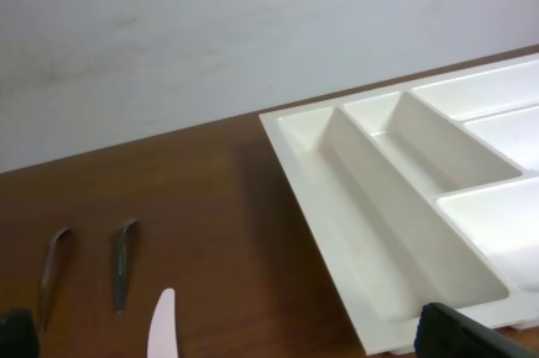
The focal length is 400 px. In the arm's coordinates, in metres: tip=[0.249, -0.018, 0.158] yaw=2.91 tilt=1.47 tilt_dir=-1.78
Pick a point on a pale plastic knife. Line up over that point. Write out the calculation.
Pale plastic knife: at (161, 348)
Going straight down, the gripper lands: below the picture
Gap right in the picture ≈ -0.081 m
Gap up in the picture ≈ 0.120 m
Picture right, in the arm's axes = (cos(yaw), sin(yaw)) = (cos(2.91), sin(2.91)) = (-0.973, 0.230)
Picture up, in the arm's axes = (-sin(yaw), cos(yaw)) = (-0.230, -0.973)
Move = gap right × picture right + gap up × picture up = -0.081 × (-0.973, 0.230) + 0.120 × (-0.230, -0.973) = (0.051, -0.135) m
Target = tip + move = (0.249, -0.018) + (0.051, -0.135) = (0.300, -0.153) m
Length of the move = √(0.051² + (-0.135)²) = 0.144 m
Lined up before the move (within 0.02 m)? 0.144 ≥ 0.02, so no
